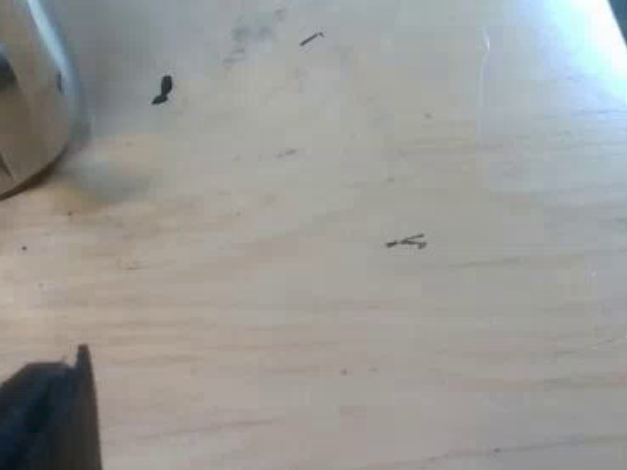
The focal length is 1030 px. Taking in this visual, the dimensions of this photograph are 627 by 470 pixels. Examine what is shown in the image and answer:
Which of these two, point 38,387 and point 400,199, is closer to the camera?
point 38,387

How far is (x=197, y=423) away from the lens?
0.288 m

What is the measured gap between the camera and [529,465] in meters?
0.273

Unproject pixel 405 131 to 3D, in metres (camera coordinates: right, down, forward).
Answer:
(0.030, -0.034, 0.341)

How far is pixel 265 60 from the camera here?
363mm

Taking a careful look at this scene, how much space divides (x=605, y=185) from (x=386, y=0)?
109 millimetres

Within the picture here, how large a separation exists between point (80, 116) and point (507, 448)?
0.179m

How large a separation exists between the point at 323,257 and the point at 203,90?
8.1 cm

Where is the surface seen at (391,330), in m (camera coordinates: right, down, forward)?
(0.023, 0.028, 0.299)

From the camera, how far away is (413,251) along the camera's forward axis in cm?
31.4

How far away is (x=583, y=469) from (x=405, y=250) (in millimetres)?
83

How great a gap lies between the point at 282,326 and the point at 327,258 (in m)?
0.026

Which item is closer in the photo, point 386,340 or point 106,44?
point 386,340

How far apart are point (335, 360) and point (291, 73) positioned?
0.112 m

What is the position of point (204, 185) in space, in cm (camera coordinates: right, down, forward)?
(-3.5, -1.6, 33.4)

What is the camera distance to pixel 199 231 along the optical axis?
1.064ft

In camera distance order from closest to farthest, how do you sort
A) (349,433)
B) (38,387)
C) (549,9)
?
(38,387) < (349,433) < (549,9)

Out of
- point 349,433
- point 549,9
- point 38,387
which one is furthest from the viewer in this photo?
point 549,9

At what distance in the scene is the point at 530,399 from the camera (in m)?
0.284

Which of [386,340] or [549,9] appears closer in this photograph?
[386,340]

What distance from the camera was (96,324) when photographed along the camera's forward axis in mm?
309

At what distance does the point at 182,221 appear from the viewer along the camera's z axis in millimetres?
327

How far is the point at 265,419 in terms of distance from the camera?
0.941 feet
